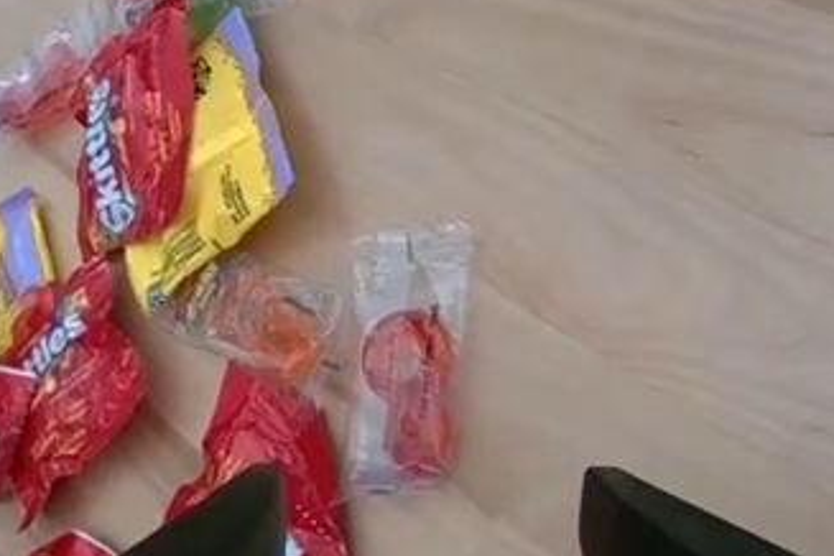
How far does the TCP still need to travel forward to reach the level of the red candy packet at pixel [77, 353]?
Around 17.1 cm forward.

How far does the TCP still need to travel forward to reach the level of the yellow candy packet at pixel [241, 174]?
Around 16.6 cm forward.

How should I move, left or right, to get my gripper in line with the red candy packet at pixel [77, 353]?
Left.

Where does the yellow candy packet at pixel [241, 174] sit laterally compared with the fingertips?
4.8 cm to the left, roughly.

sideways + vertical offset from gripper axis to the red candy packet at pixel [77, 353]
It's 10.8 cm to the left and 4.6 cm down.

